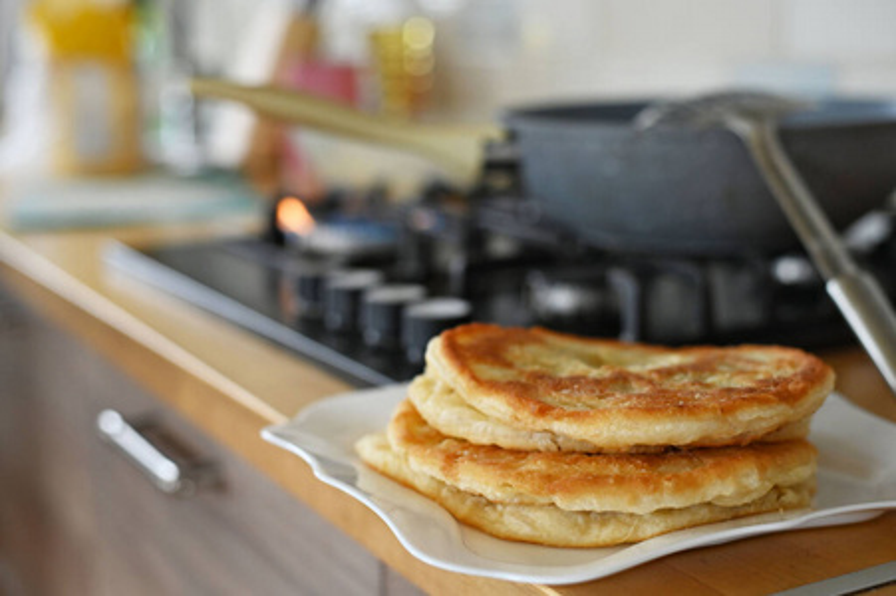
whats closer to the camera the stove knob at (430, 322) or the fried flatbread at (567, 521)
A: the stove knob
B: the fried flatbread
B
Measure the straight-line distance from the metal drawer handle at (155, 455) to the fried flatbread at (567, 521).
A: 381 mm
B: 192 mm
A
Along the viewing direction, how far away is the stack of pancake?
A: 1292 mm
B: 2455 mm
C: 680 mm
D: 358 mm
C
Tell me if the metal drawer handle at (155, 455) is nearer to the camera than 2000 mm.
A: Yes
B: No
A
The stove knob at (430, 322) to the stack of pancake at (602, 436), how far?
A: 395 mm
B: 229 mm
B
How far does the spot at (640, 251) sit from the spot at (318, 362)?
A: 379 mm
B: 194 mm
B
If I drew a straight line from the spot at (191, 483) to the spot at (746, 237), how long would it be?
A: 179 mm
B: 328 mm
B
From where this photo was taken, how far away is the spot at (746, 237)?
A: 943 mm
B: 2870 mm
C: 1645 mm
A
